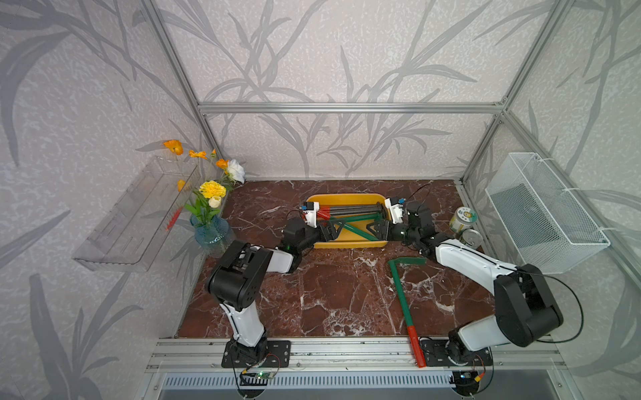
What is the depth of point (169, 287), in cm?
83.4
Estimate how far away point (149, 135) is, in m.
0.748
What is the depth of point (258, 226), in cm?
106.1
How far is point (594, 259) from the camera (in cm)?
65.2
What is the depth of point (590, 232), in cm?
62.7
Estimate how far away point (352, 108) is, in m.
0.972
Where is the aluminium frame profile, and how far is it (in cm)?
(205, 108), 95.0 cm
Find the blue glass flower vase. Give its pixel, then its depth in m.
(211, 233), 0.891 m
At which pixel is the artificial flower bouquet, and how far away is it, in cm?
(213, 188), 77.2 cm
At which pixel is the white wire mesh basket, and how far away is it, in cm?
(560, 241), 60.8 cm
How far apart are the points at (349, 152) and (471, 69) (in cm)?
56.4
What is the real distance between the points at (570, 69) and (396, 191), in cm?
70.5
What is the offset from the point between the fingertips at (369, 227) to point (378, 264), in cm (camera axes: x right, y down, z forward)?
4.4, 15.2, 8.1
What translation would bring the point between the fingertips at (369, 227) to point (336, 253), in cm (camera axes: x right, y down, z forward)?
-11.8, 11.8, 11.1
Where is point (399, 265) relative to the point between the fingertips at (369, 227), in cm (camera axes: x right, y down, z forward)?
12.4, 15.4, 7.2
